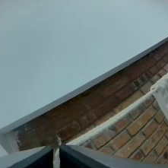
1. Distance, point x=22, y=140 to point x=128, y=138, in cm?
48.1 centimetres
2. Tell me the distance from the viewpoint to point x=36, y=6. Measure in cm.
68.6 centimetres
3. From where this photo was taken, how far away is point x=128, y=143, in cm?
50.7 centimetres
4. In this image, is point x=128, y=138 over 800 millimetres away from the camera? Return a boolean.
False
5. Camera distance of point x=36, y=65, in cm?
43.0 centimetres
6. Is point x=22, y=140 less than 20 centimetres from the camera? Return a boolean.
False
